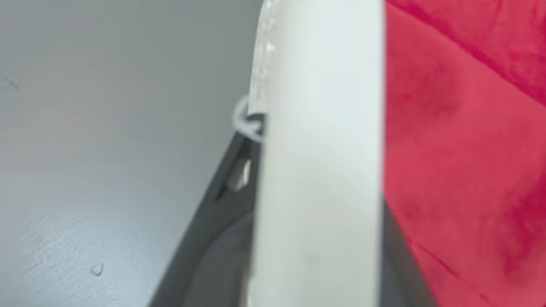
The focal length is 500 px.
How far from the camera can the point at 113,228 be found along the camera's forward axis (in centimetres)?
18.7

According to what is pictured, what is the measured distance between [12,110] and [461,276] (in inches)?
5.89

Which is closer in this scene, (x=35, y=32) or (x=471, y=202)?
(x=471, y=202)

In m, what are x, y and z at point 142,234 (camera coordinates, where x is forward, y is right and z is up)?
(0.190, -0.049, -0.030)

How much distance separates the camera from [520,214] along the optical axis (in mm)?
123

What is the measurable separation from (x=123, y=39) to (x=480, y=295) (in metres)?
0.135

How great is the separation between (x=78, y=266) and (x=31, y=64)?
0.252ft

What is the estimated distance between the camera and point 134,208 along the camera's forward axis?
7.36 inches

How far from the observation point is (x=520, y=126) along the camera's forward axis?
4.89 inches

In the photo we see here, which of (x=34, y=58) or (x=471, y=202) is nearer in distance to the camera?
(x=471, y=202)

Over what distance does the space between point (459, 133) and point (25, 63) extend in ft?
0.459

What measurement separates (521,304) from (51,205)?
153 millimetres

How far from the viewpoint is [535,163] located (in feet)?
0.412

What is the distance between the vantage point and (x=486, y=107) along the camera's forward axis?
12.0 centimetres

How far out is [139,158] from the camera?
18.2 centimetres

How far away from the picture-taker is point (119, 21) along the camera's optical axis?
16.7 cm

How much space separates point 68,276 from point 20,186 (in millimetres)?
39

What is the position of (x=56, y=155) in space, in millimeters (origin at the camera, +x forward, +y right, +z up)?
(175, -77, 0)

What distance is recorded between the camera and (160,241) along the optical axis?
192 mm

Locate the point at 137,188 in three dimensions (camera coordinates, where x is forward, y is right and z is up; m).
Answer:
(0.185, -0.050, -0.013)

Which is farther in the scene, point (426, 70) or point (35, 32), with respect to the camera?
point (35, 32)
